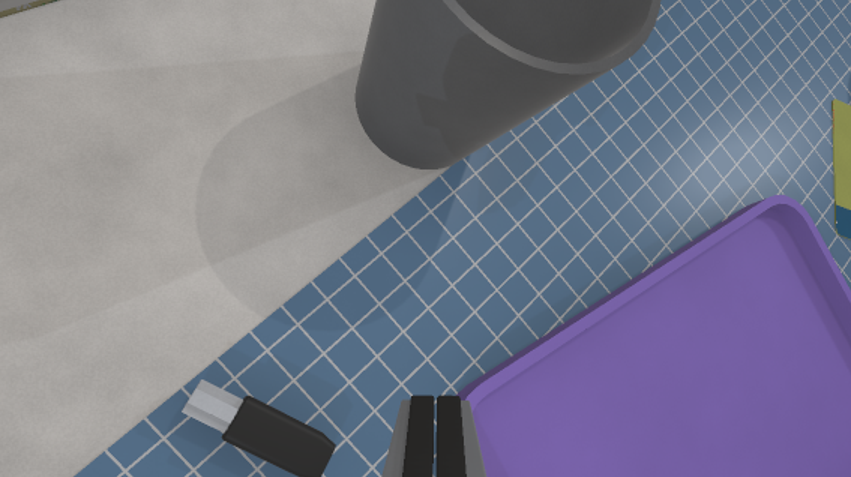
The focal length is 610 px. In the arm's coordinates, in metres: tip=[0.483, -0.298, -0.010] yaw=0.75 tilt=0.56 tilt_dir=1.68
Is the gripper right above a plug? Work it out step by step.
Plug: pixel (261, 431)
Spot straight below the gripper: (364, 419)
Gap right in the image ≈ -0.037 m
Gap up in the image ≈ -0.004 m
Image right, in the arm's axes = (cos(yaw), sin(yaw)) = (cos(0.75), sin(0.75)) = (0.732, 0.682)
Image up, in the arm's axes = (-sin(yaw), cos(yaw)) = (-0.682, 0.732)
Move = gap right × image right + gap up × image up = -0.037 × (0.732, 0.682) + (-0.004) × (-0.682, 0.732) = (-0.024, -0.028) m
Goal = tip + move = (0.483, -0.298) + (-0.024, -0.028) = (0.459, -0.326) m
Distance to move = √((-0.024)² + (-0.028)²) = 0.037 m
Lined up (within 0.02 m)? 0.037 ≥ 0.02, so no
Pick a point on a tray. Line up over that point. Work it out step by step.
Tray: pixel (707, 422)
Spot straight below the gripper: (364, 419)
Gap right in the image ≈ 0.157 m
Gap up in the image ≈ 0.000 m
Image right, in the arm's axes = (cos(yaw), sin(yaw)) = (cos(0.75), sin(0.75)) = (0.732, 0.682)
Image up, in the arm's axes = (-sin(yaw), cos(yaw)) = (-0.682, 0.732)
Move = gap right × image right + gap up × image up = 0.157 × (0.732, 0.682) + 0.000 × (-0.682, 0.732) = (0.115, 0.107) m
Goal = tip + move = (0.483, -0.298) + (0.115, 0.107) = (0.598, -0.191) m
Distance to move = √(0.115² + 0.107²) = 0.157 m
Lined up already (within 0.02 m)? 0.157 ≥ 0.02, so no
